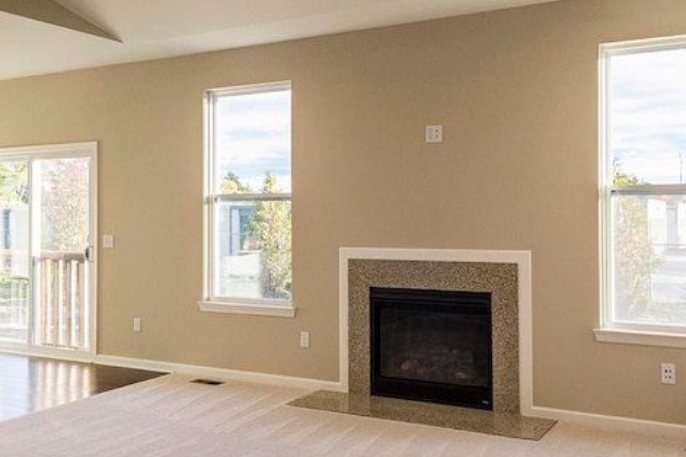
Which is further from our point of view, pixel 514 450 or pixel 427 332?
pixel 427 332

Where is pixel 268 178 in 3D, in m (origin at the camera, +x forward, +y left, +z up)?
(5.77, 0.60, 0.41)

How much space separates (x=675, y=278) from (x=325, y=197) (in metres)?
2.45

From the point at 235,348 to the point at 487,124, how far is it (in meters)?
2.69

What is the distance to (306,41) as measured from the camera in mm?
5484

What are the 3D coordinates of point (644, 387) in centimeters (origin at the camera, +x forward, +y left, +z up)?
(438, -181, -96)

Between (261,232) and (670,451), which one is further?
(261,232)

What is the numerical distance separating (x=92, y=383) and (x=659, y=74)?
15.3ft

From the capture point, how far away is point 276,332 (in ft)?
18.5

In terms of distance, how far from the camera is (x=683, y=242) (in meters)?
4.37

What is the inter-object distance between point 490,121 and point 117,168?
3.42 metres

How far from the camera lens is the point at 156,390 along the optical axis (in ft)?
17.9

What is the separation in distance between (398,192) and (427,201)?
23 centimetres

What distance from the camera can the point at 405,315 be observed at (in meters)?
5.19

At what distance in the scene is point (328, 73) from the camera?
17.7ft

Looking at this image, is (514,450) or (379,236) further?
(379,236)

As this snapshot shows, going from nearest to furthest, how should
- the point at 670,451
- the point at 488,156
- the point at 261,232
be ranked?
the point at 670,451, the point at 488,156, the point at 261,232

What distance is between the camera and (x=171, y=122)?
6.13 m

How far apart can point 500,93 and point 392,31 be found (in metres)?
0.94

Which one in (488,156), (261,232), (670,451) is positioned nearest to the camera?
(670,451)

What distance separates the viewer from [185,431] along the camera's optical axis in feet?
14.5

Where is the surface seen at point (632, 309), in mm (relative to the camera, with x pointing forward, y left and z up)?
(4513, -1805, -502)

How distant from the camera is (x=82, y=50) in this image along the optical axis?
5822mm
